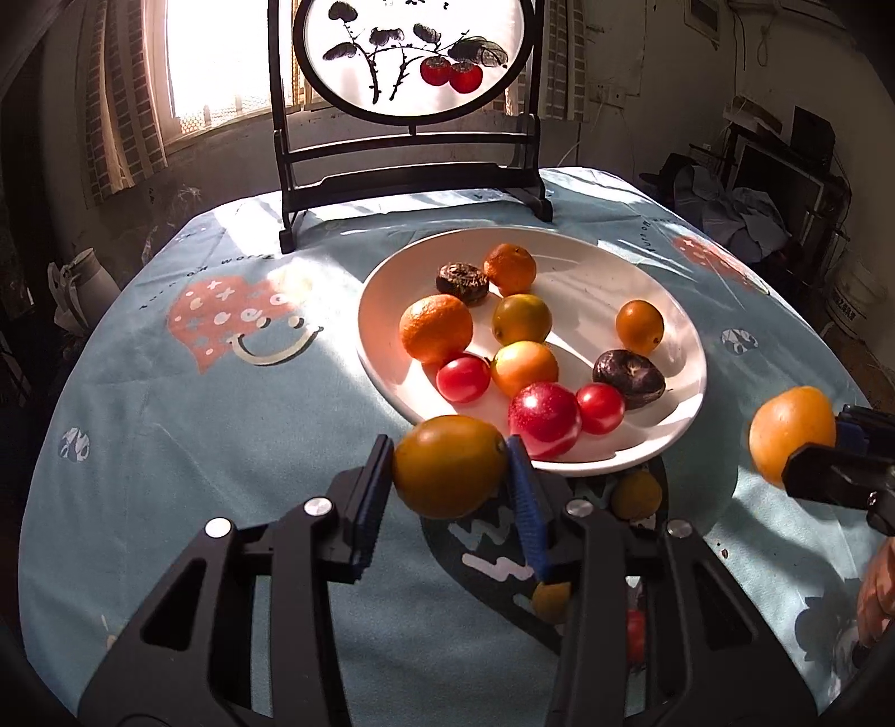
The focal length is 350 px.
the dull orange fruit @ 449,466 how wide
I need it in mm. 38 millimeters
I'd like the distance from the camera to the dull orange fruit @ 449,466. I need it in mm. 100 millimeters
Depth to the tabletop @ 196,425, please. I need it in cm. 18.4 centimeters
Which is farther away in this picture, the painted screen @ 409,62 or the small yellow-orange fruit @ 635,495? the painted screen
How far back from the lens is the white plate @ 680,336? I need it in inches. 8.9 inches
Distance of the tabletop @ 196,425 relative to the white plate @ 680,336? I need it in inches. 14.2 inches
